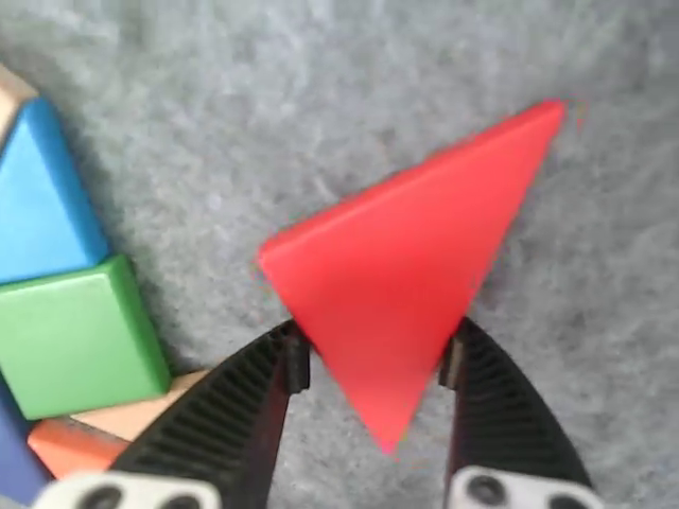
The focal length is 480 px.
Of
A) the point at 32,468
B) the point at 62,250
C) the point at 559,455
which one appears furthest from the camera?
the point at 32,468

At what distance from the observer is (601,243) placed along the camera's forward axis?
111 mm

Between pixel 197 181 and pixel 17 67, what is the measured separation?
40 millimetres

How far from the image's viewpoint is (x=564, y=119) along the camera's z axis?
0.100 metres

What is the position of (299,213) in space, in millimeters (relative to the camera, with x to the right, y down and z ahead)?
(-8, -8, 108)

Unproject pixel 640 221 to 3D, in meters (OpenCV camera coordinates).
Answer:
(0.069, -0.006, 0.109)

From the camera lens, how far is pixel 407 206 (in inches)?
3.94

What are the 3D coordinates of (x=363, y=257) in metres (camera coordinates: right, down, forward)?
(0.006, 0.002, 0.103)

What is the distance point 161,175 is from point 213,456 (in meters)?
0.059

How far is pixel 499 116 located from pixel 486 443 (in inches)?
2.50

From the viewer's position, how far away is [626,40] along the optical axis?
94mm

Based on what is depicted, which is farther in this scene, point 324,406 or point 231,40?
point 324,406

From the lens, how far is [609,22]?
92 millimetres

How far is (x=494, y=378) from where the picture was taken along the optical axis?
0.100m

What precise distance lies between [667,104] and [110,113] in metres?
0.114

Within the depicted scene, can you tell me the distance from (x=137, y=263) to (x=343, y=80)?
0.206ft

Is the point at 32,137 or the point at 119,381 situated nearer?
the point at 32,137

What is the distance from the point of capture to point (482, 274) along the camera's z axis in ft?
0.353

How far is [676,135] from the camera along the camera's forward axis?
101 mm

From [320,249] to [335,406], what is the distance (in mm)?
52

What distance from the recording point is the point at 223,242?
0.365 feet

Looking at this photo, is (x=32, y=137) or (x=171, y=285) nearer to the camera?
(x=32, y=137)

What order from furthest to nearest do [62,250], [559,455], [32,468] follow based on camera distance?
[32,468] > [62,250] > [559,455]
